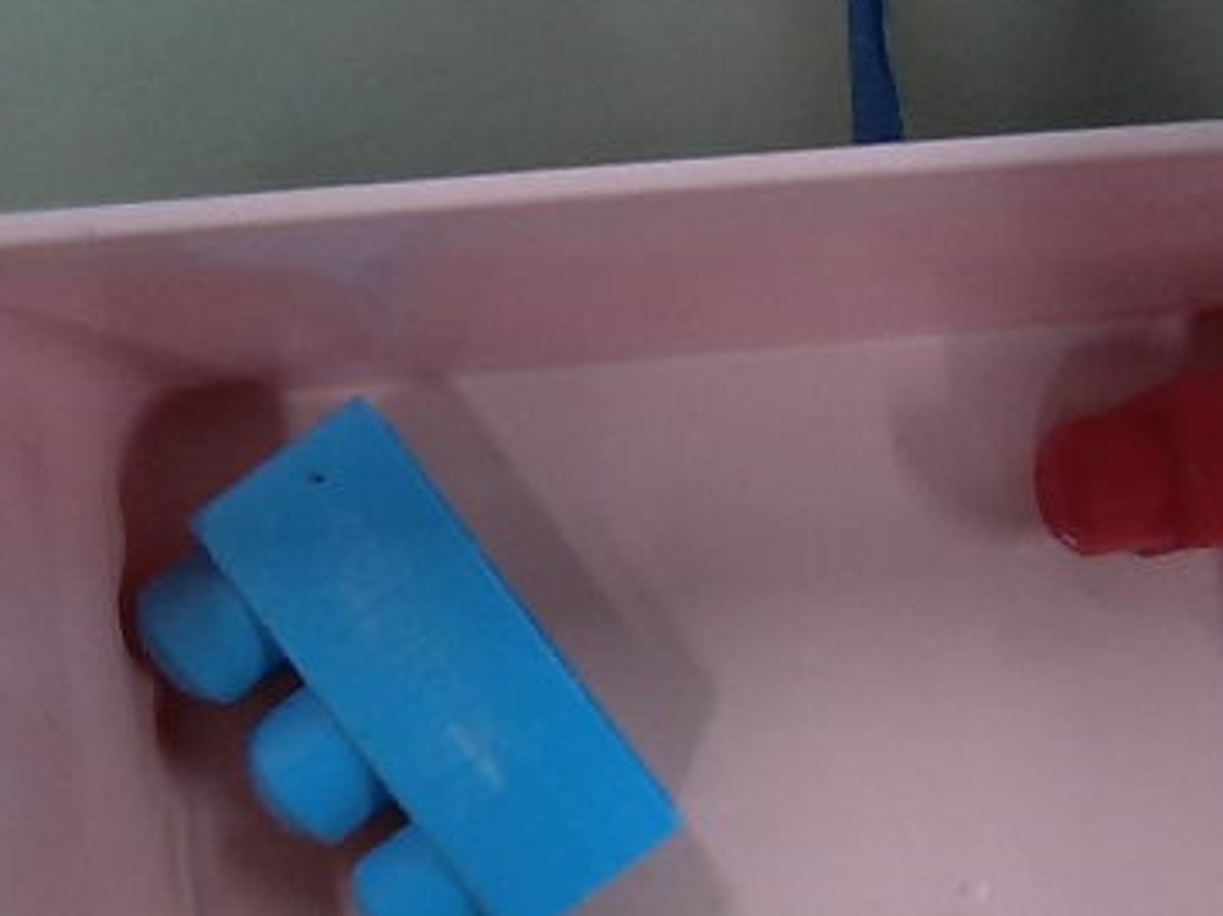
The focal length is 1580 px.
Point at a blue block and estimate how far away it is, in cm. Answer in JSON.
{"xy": [342, 573], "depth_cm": 27.2}
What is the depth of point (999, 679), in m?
0.32
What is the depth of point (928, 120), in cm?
31.6
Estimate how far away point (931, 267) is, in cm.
26.1
